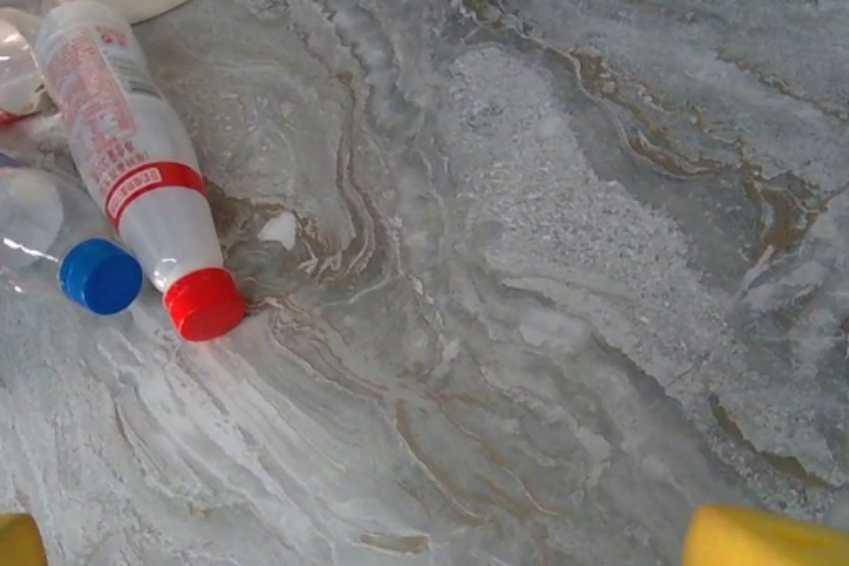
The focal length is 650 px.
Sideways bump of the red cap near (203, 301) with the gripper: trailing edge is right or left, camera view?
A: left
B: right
B
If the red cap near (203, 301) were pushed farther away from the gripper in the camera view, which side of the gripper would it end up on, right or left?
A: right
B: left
B
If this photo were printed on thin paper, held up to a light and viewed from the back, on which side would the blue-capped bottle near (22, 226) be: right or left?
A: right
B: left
A
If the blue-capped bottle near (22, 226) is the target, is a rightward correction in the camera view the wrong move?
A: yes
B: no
A
